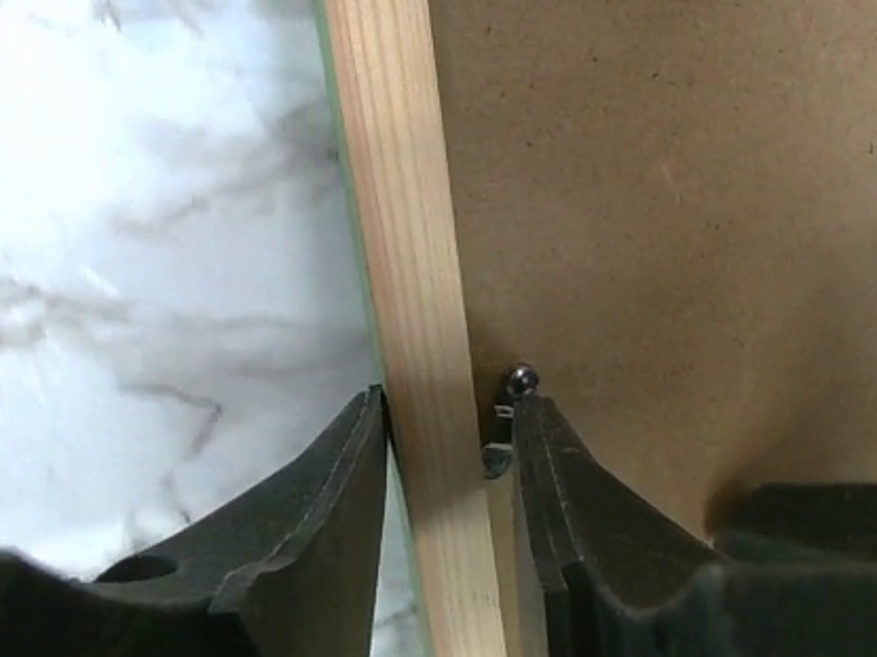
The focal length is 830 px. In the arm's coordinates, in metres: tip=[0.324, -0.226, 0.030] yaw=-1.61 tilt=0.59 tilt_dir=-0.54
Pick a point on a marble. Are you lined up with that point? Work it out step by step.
Marble: pixel (91, 315)
Spot straight below the gripper: (458, 418)
Offset right in the image ~ -0.059 m
Offset up in the image ~ 0.021 m
Image right, in the arm's axes = (cos(yaw), sin(yaw)) = (cos(-1.61), sin(-1.61)) = (-0.039, -0.999)
Image up, in the arm's axes = (-sin(yaw), cos(yaw)) = (0.999, -0.039)
Move = offset right * image right + offset up * image up = -0.059 * (-0.039, -0.999) + 0.021 * (0.999, -0.039) = (0.023, 0.058) m
Goal = tip + move = (0.324, -0.226) + (0.023, 0.058) = (0.347, -0.168) m
Distance to move = sqrt(0.023**2 + 0.058**2) = 0.062 m
Lined up (within 0.02 m)? 0.062 >= 0.02, so no
